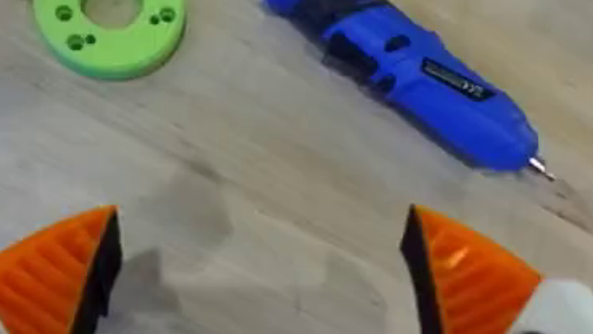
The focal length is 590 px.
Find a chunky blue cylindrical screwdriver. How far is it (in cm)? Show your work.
Position in the image: (390, 54)
Opposite edges: (391, 104), (439, 38)
Size in the image = √((439 - 391)² + (104 - 38)²) = 82 px
Real size ≈ 5.2 cm
Distance from the camera = focal length × real size / size in the image = 590 × 5.2 / 82 = 37.4 cm
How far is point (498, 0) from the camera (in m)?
0.436
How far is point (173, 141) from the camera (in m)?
0.369
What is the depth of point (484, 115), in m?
0.367
